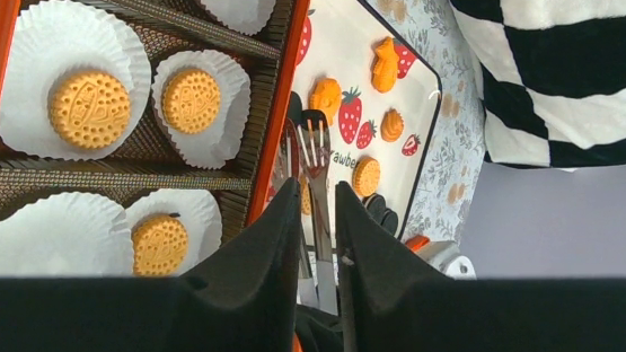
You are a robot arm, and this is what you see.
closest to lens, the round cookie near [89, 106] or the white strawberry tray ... the round cookie
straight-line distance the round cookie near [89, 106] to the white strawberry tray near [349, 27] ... 0.297 meters
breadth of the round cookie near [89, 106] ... 0.047 meters
